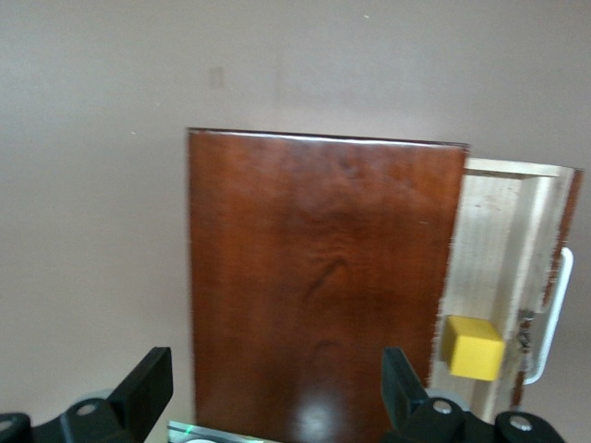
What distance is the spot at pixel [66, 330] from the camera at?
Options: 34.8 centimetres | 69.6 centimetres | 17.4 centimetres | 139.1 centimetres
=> 69.6 centimetres
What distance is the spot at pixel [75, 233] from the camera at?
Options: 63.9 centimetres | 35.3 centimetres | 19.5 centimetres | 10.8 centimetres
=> 63.9 centimetres
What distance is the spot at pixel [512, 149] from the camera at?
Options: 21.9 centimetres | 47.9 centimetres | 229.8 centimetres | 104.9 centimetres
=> 47.9 centimetres
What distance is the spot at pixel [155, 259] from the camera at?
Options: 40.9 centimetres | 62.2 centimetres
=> 62.2 centimetres
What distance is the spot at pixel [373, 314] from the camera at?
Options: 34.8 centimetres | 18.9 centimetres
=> 34.8 centimetres
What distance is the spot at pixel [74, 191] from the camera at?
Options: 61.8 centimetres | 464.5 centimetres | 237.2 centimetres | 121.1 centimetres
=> 61.8 centimetres
